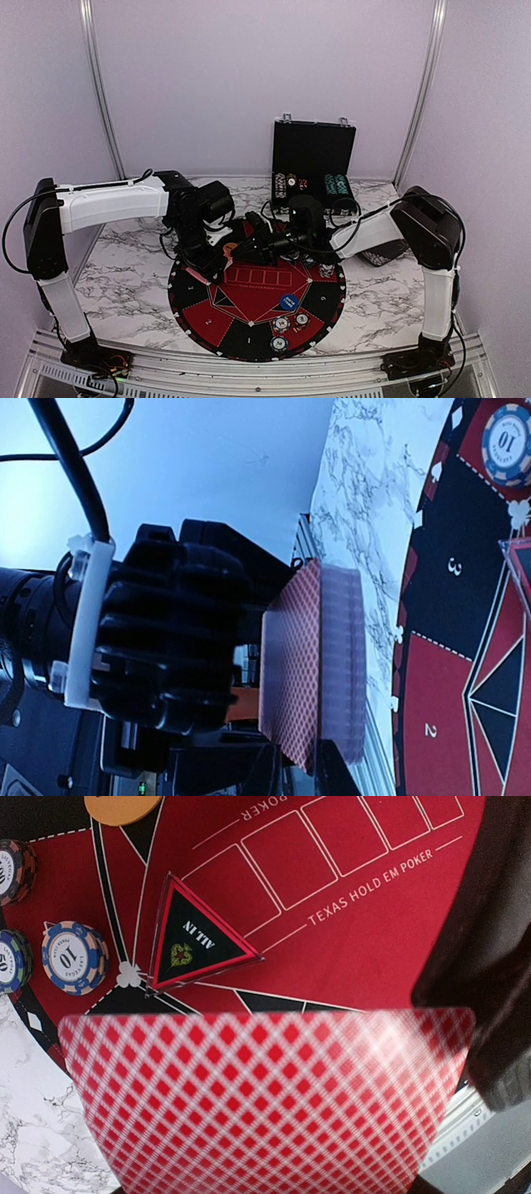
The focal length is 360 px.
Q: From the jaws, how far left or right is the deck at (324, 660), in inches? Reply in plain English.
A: It comes to 0.3in right.
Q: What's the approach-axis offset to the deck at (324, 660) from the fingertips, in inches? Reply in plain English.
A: 0.8in forward.
